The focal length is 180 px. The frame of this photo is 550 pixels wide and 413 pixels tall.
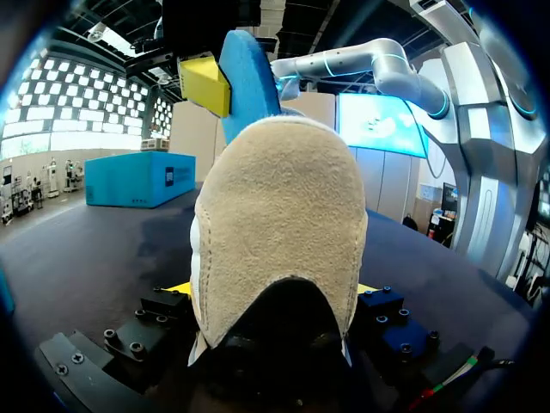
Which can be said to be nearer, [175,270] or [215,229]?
[215,229]

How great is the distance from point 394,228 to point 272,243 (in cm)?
41.4

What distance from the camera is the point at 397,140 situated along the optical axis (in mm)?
1469

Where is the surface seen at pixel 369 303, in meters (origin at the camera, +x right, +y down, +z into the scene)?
(0.048, 0.046, 0.073)

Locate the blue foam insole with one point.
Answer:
(251, 82)

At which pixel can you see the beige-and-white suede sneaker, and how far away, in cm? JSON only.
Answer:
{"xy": [279, 233], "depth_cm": 6.2}

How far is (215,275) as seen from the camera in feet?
0.207

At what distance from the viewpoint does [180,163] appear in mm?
529

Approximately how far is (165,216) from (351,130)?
2.006 metres

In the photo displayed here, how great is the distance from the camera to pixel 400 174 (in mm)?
2133

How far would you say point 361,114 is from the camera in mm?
1633

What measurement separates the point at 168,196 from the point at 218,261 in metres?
0.495

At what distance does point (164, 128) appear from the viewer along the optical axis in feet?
16.354

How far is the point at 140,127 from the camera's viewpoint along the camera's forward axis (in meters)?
4.317

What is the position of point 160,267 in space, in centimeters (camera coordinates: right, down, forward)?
(-12.3, 6.1, 16.4)

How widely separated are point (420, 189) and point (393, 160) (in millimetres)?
794

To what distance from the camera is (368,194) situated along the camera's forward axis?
229.1 centimetres

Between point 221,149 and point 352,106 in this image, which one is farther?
point 221,149

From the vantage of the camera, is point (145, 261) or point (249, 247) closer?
point (249, 247)
